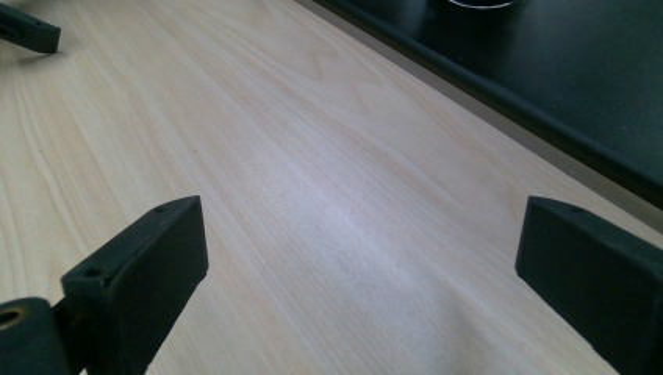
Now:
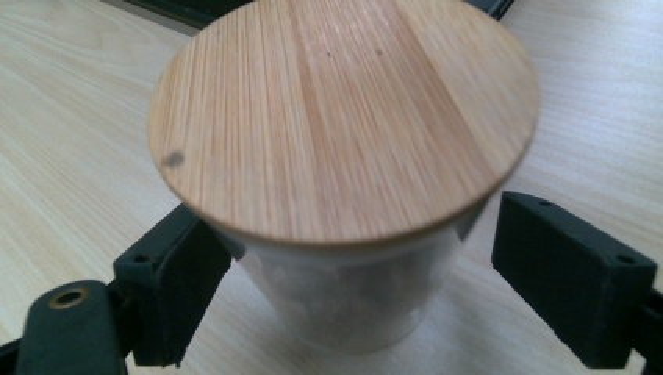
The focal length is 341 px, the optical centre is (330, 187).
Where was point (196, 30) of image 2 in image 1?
[436, 78]
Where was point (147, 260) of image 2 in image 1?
on the gripper
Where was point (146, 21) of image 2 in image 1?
[368, 49]
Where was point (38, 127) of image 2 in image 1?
[267, 182]
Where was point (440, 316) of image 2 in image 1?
out of view
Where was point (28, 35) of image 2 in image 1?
[236, 43]
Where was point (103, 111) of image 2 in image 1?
[342, 179]
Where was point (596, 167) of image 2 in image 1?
out of view
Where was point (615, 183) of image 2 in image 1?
out of view
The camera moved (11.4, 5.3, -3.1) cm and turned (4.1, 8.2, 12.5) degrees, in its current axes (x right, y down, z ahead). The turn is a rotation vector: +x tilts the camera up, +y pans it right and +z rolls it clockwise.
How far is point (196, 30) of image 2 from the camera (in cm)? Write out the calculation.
Match in image 1: (436, 78)
Lens distortion: small
Without the rotation = (436, 78) rotated by (-4.1, -8.2, -12.5) degrees = (361, 93)
Shift in x = 361 - 196 = 165 px
Pixels from centre = 361 - 330 = 31 px
Depth = (focal length · move right - pixels from centre · move ahead) / shift = (341 · 11.4 - 31 · (-3.1)) / 165 = (3887.4 - (-96.1)) / 165 = 3983.5 / 165 = 24.1 cm
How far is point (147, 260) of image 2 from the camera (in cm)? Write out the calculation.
Match in image 1: it moves with the camera, so can't triangulate
Estimated depth ≈ 6.3 cm
